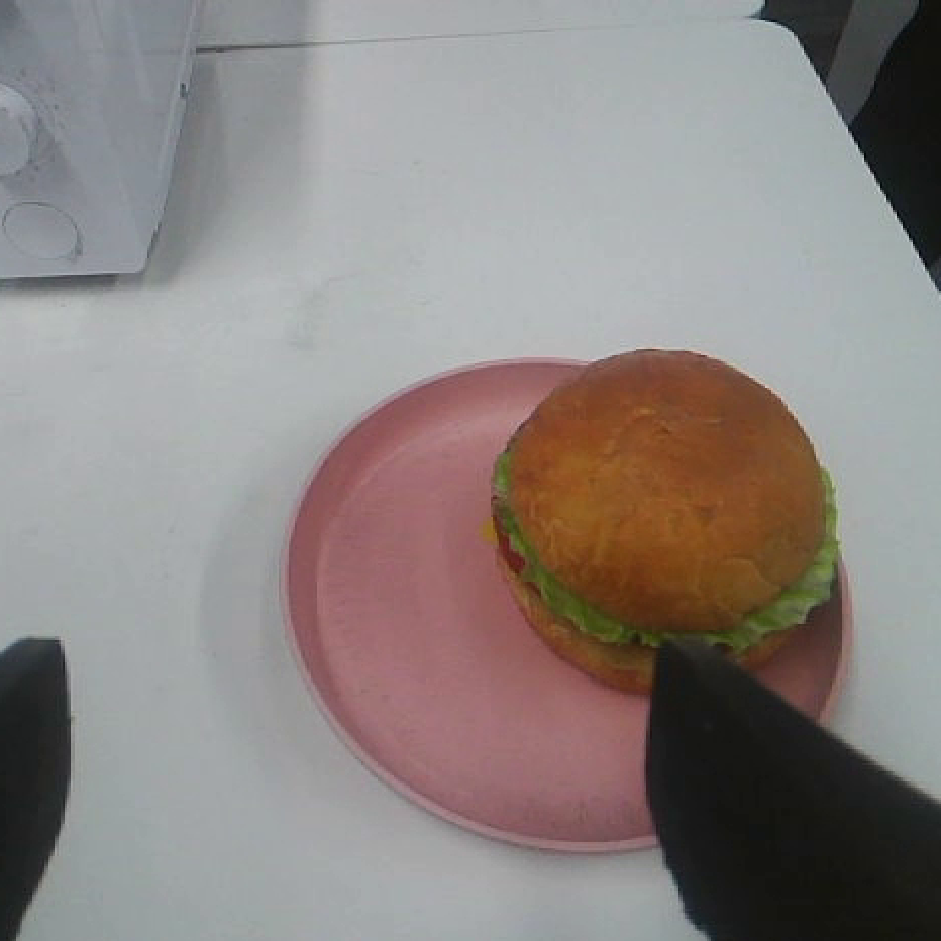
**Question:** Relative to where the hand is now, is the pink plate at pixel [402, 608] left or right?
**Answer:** right

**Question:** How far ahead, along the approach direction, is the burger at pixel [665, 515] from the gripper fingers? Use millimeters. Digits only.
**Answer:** 183

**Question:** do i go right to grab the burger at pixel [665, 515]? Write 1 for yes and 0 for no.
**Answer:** 1

